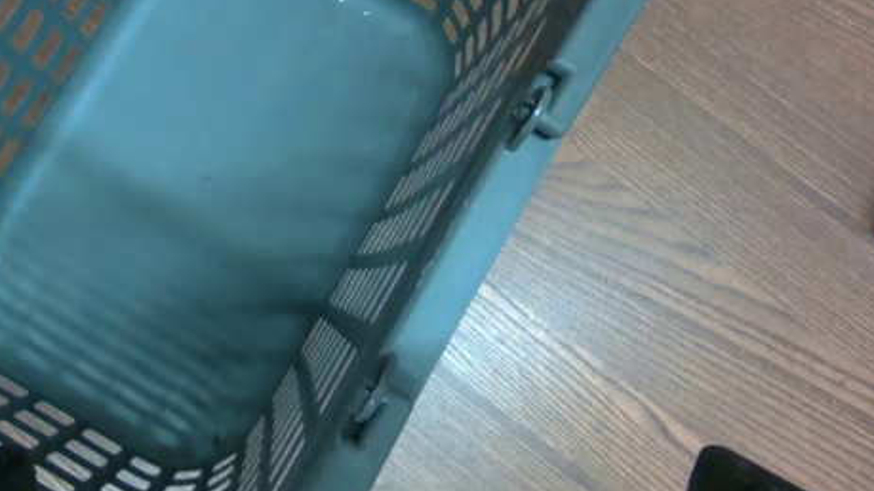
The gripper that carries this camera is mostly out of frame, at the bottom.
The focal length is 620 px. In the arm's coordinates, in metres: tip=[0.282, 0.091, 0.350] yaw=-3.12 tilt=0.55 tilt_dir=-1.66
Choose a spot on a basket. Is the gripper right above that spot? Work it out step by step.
Basket: at (216, 204)
Going straight down, the gripper lands at: (324, 385)
Offset right in the image ≈ -0.074 m
Offset up in the image ≈ 0.104 m
Image right, in the arm's axes = (cos(yaw), sin(yaw)) = (cos(-3.12), sin(-3.12)) = (-1.000, -0.022)
Image up, in the arm's axes = (-sin(yaw), cos(yaw)) = (0.022, -1.000)
Move = offset right × image right + offset up × image up = -0.074 × (-1.000, -0.022) + 0.104 × (0.022, -1.000) = (0.076, -0.102) m
Target = tip + move = (0.282, 0.091) + (0.076, -0.102) = (0.358, -0.011) m
Length of the move = √(0.076² + (-0.102)²) = 0.127 m
Lined up (within 0.02 m)? 0.127 ≥ 0.02, so no
